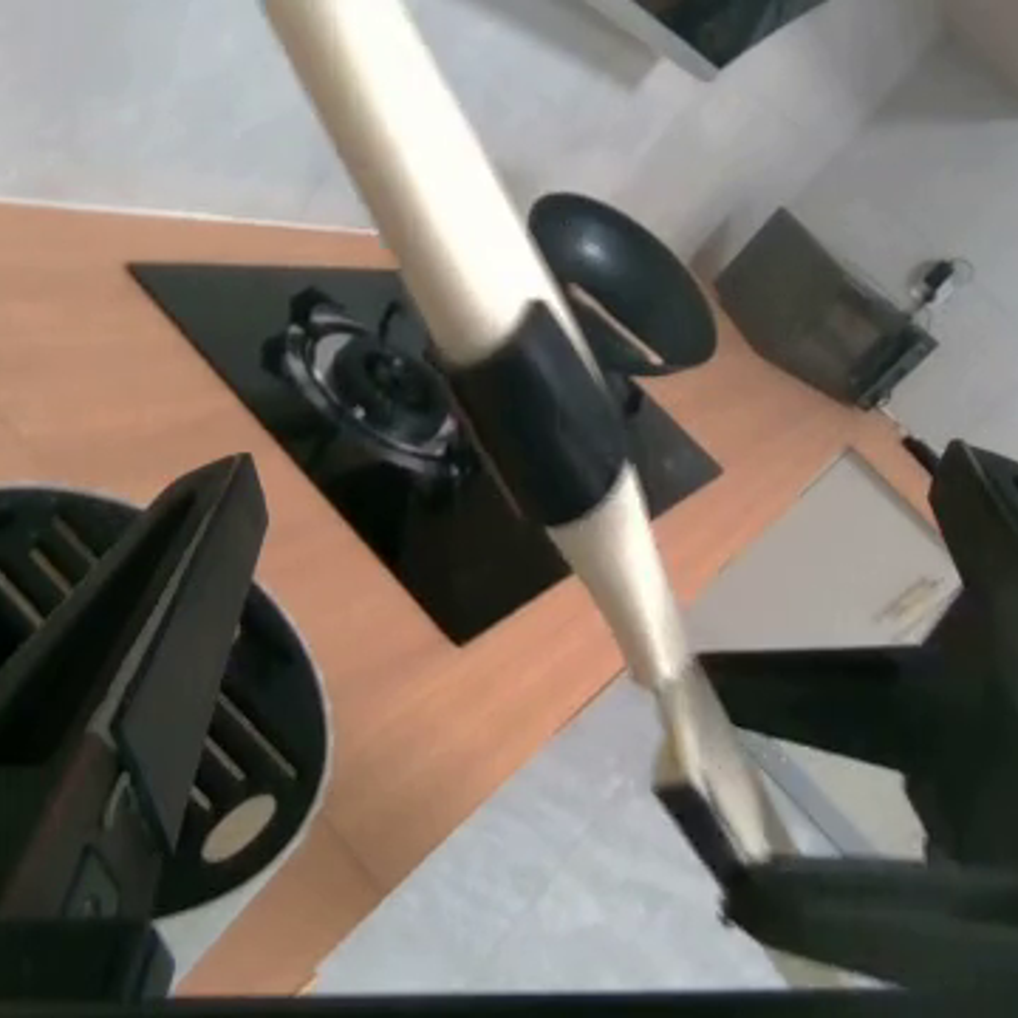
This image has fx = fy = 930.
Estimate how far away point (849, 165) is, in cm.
202.6
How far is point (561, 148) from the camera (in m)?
1.21
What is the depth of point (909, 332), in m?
1.87
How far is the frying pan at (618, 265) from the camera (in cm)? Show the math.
Physical size ≈ 24.8 cm
Opposite edges: (583, 195), (672, 372)
Size in the image = √((672 - 583)² + (372 - 195)²) = 198 px
Distance = focal length · physical size / size in the image = 930 · 24.8 / 198 = 116.5 cm
